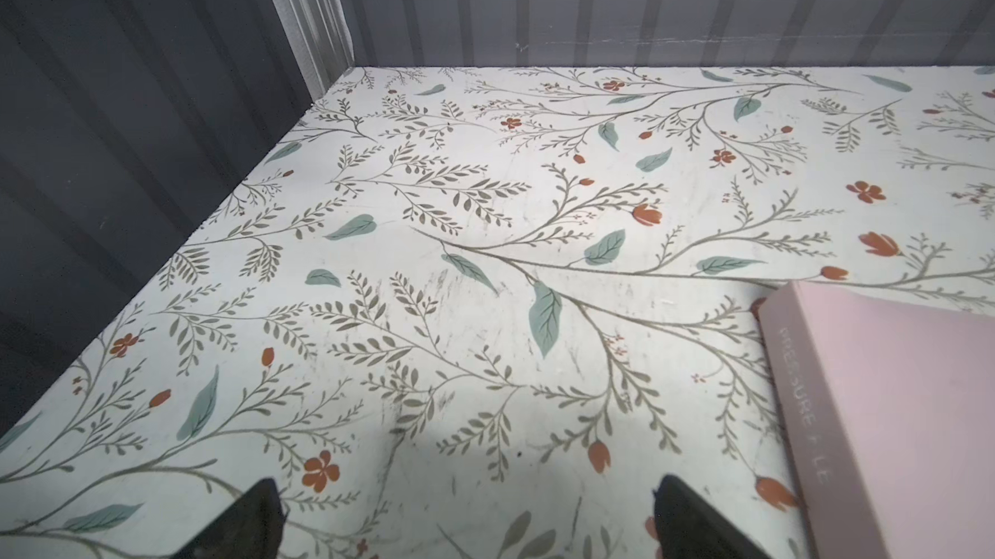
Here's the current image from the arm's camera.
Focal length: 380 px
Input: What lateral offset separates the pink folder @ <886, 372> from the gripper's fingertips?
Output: 14.7 cm to the right
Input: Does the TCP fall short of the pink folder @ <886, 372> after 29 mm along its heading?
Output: yes
